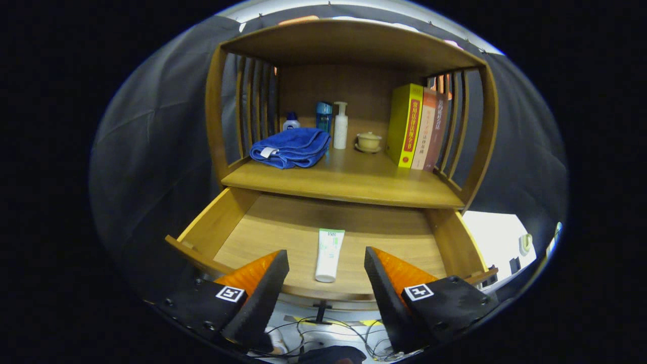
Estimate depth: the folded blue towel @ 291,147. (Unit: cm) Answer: It's 41 centimeters away.
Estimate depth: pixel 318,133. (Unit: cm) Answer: It's 48 centimeters away.
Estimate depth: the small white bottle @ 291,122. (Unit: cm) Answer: It's 57 centimeters away.
